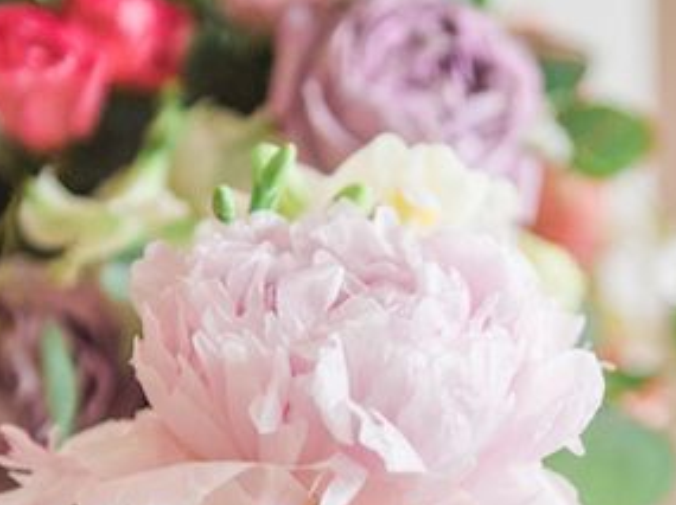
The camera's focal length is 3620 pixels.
What depth does the camera see the purple flower at pixel x=409, y=81 at?
Answer: 106.1 cm.
